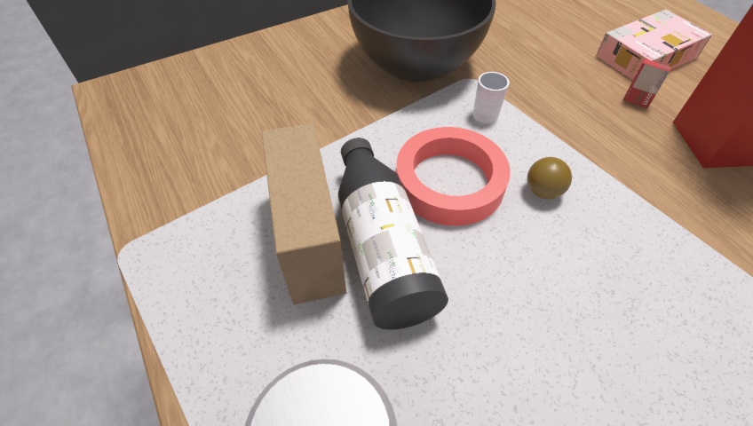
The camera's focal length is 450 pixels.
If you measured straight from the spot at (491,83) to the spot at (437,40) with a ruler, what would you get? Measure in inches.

3.2 inches.

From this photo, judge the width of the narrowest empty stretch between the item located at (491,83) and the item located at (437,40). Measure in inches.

1.2 inches.

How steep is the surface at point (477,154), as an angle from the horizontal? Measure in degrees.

90 deg.

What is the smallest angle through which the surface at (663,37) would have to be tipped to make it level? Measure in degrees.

0 deg.

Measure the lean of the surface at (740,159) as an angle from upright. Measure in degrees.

0 deg.

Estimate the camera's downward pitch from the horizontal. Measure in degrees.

53 deg.

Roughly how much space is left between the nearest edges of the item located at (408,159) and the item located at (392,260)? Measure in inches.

0.2 inches.

